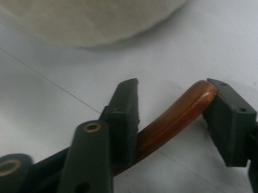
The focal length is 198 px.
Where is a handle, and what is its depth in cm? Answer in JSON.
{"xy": [175, 119], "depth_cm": 8.2}
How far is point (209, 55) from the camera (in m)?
0.126
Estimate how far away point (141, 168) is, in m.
0.107
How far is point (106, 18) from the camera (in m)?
0.099
